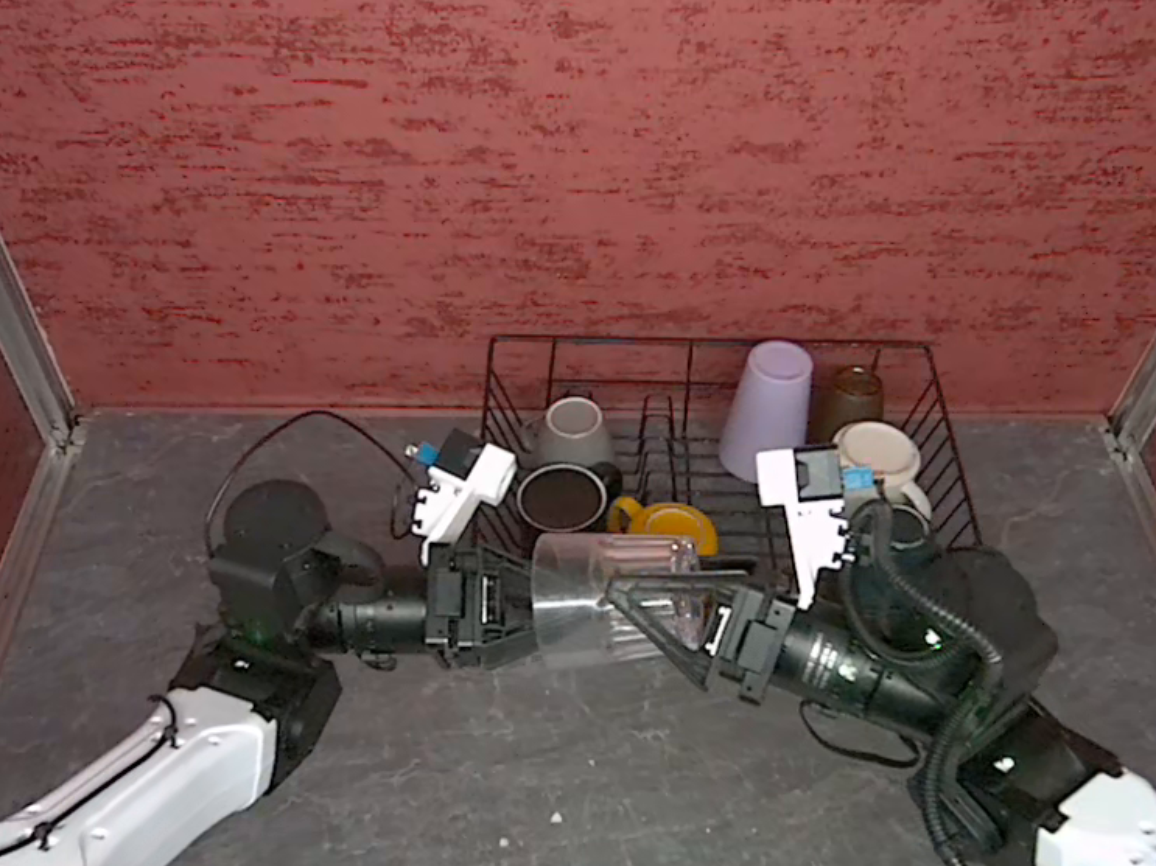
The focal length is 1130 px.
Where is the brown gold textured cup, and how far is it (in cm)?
(856, 392), 112.9 cm
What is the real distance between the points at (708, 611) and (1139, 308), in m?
0.752
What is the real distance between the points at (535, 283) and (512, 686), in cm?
40.5
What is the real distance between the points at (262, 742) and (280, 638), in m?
0.065
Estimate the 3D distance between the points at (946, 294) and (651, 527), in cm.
43.1
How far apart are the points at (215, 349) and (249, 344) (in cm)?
3.8
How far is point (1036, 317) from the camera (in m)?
1.175
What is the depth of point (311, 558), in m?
0.626
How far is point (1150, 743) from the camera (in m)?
0.993
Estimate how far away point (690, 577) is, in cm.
62.1
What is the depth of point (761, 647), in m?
0.611
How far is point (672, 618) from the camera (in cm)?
64.4
